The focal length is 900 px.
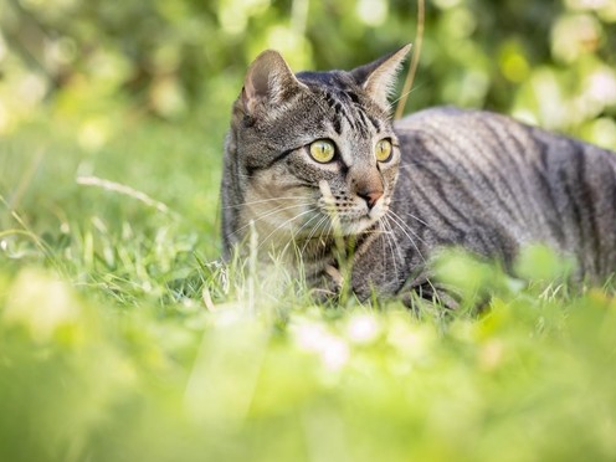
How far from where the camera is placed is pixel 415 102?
16.6 ft

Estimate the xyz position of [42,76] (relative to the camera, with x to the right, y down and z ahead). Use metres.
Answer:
(-1.84, -1.08, 6.24)

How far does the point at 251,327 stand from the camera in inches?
56.7

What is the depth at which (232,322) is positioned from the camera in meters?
1.49

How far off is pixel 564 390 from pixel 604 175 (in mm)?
2164

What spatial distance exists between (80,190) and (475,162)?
5.03ft

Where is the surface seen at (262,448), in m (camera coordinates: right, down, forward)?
(-0.06, 0.27, 1.10)

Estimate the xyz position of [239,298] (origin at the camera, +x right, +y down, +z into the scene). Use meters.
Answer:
(-0.15, 0.14, 1.90)

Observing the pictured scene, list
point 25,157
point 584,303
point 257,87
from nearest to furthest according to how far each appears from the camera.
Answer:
point 584,303 < point 257,87 < point 25,157

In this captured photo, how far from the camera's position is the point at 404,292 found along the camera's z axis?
2357 mm

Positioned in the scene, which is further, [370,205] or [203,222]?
[203,222]

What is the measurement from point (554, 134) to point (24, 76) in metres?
4.02

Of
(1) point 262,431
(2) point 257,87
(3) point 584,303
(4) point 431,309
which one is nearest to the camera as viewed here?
(1) point 262,431

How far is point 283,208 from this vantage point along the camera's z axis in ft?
7.78

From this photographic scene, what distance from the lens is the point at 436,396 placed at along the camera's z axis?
131cm

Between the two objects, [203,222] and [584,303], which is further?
[203,222]

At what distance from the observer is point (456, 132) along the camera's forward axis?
3163 mm

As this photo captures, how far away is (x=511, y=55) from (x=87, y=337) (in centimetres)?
389

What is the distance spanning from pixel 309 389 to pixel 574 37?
12.9 ft

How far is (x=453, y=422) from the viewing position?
3.61ft

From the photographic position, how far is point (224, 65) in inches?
217

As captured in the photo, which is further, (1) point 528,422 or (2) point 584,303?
(2) point 584,303

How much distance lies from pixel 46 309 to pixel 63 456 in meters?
0.27
